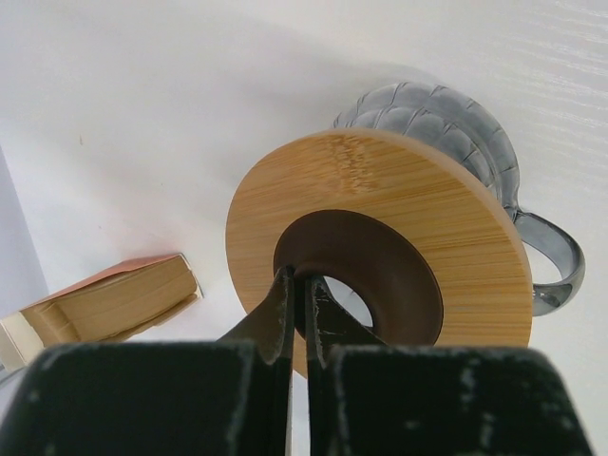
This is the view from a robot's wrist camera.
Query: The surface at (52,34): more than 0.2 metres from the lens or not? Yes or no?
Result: Yes.
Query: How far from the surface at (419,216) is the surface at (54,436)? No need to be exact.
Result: 11 centimetres.
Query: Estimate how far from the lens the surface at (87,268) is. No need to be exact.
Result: 51 centimetres.
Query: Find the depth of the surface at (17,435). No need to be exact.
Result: 3 centimetres.
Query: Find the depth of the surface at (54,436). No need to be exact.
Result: 3 centimetres.
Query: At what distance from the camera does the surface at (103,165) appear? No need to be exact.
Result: 38 centimetres.
